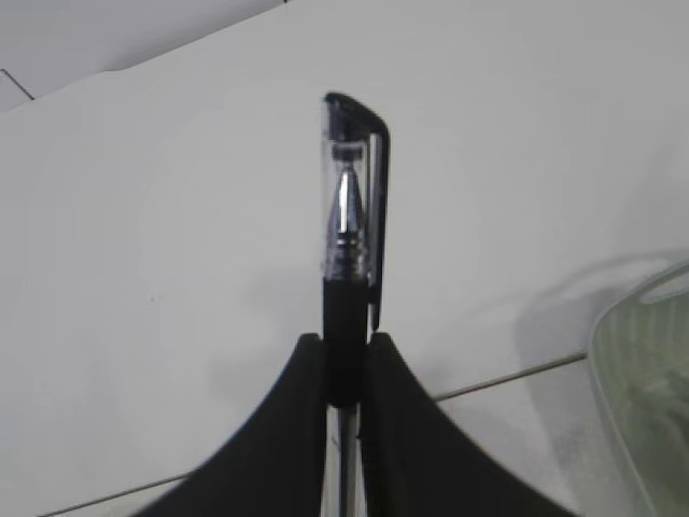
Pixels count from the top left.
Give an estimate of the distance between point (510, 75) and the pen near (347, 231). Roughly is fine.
451 mm

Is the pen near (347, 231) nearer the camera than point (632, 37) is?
yes

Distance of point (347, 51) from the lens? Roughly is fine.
605 mm

